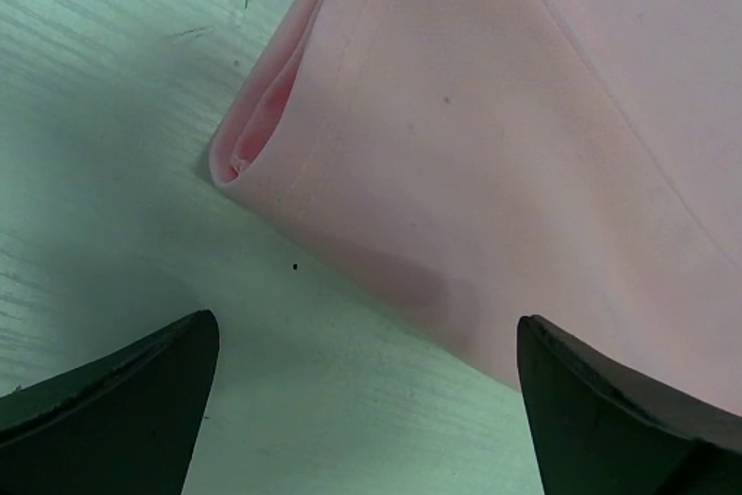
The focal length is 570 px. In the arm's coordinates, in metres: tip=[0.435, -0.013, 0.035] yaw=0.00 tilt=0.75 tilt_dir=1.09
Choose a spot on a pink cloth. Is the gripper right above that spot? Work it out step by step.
Pink cloth: at (568, 114)
Going straight down, the gripper lands at: (345, 304)
Error right in the image ≈ 0.073 m
Error up in the image ≈ 0.054 m
Image right, in the arm's axes = (cos(yaw), sin(yaw)) = (cos(0.00), sin(0.00)) = (1.000, 0.000)
Image up, in the arm's axes = (-sin(yaw), cos(yaw)) = (0.000, 1.000)
Move = error right * image right + error up * image up = 0.073 * (1.000, 0.000) + 0.054 * (0.000, 1.000) = (0.073, 0.054) m
New position = tip + move = (0.435, -0.013) + (0.073, 0.054) = (0.508, 0.041) m
Distance to move = sqrt(0.073^2 + 0.054^2) = 0.091 m
Lined up (within 0.02 m)? 0.091 >= 0.02, so no
